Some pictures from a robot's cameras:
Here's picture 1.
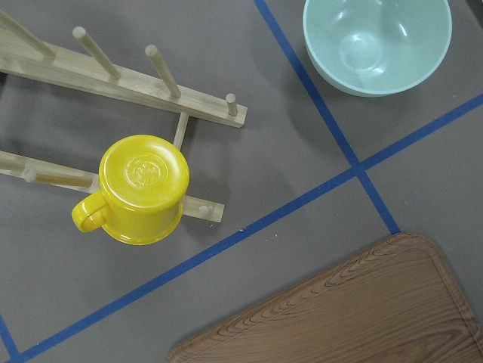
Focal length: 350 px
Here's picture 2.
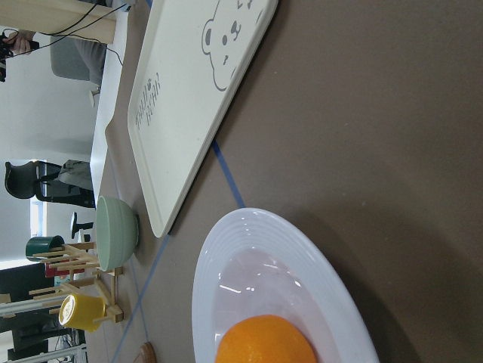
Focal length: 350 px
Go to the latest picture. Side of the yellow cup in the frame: left.
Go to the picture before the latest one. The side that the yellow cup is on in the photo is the left.
